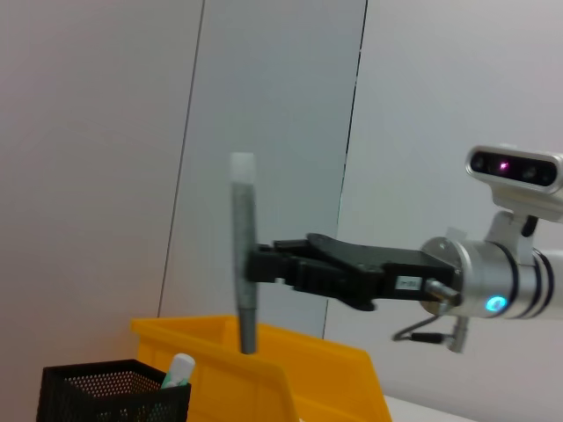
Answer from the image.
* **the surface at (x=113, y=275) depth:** 53 centimetres
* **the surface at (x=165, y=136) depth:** 58 centimetres
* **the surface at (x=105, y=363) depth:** 39 centimetres
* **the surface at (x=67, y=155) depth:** 48 centimetres
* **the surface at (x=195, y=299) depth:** 64 centimetres
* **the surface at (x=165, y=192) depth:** 58 centimetres
